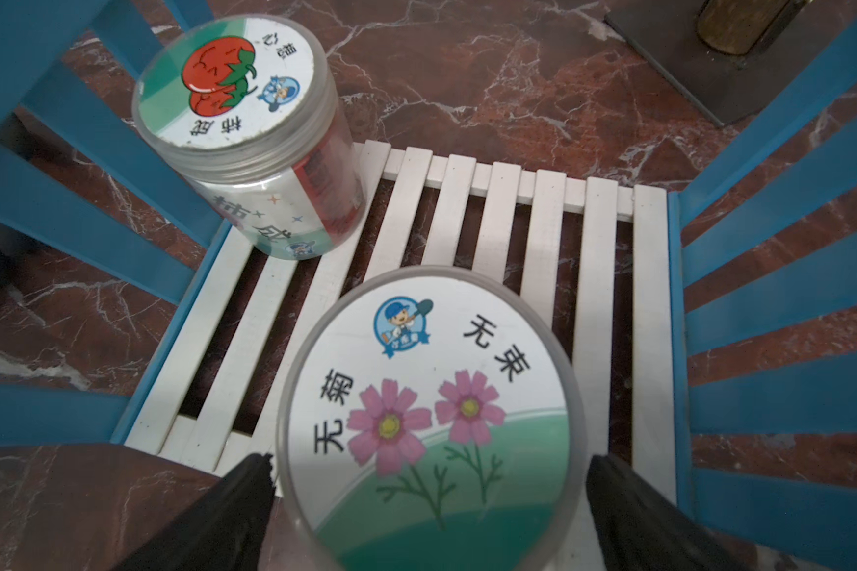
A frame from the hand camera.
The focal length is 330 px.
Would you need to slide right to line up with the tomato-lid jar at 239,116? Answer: no
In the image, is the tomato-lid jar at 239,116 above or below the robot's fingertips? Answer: above
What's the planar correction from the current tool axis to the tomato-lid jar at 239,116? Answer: left: 78 mm, up: 83 mm
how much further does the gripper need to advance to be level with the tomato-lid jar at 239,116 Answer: 84 mm
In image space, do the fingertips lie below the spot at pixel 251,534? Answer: no
